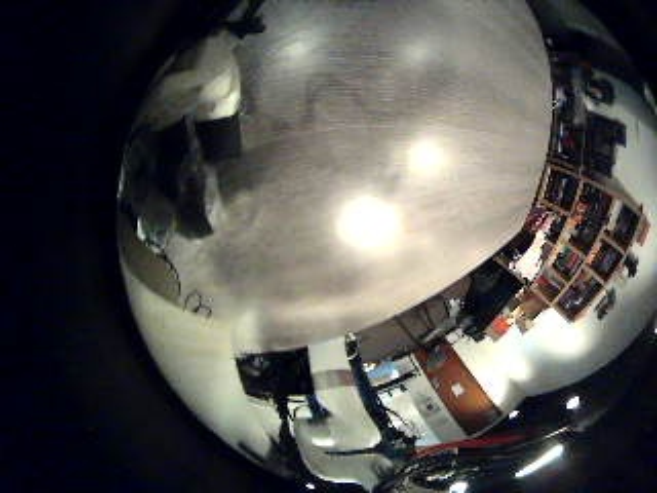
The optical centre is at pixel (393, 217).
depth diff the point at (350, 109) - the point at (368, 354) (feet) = -6.5
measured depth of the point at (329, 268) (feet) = 0.5
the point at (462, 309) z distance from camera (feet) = 7.9
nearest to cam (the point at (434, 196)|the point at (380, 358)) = point at (434, 196)
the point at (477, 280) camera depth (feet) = 5.6
